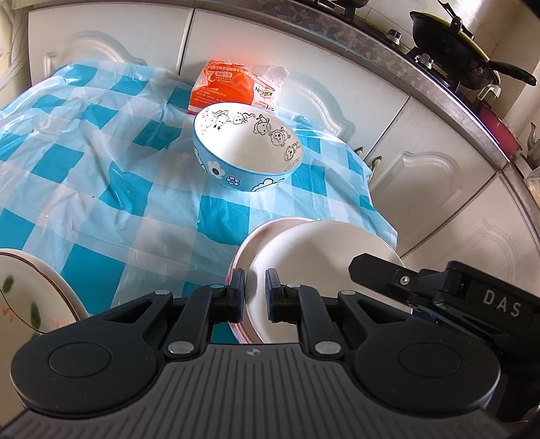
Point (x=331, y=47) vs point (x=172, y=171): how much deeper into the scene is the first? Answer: approximately 1.8 in
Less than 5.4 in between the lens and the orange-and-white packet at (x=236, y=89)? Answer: nope
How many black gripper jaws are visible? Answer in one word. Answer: Two
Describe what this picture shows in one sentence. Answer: A black gripper is at some white dishes on a blue and white table in a kitchen, with a decorated bowl and an orange-and-white packet beyond them and pans on a stove in the background.
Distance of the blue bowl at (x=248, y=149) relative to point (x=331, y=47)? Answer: approximately 8.2 in
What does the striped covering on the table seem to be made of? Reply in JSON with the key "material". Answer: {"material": "fabric"}
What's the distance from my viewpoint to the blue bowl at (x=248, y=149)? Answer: approximately 11.6 in
